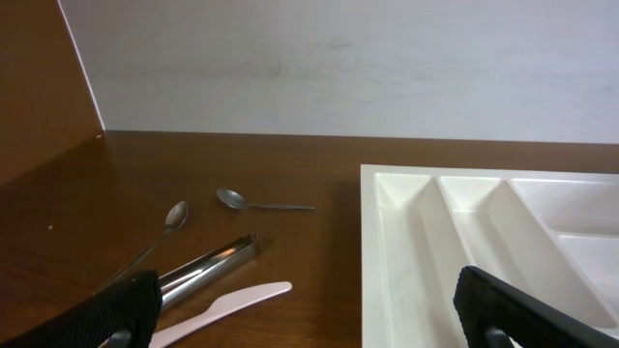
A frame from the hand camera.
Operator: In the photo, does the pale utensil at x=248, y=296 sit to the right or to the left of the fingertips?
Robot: left
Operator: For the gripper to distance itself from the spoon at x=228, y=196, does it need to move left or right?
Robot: right
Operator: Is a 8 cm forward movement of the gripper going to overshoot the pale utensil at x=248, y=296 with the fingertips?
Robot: No.
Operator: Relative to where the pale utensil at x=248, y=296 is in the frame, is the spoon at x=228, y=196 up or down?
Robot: up
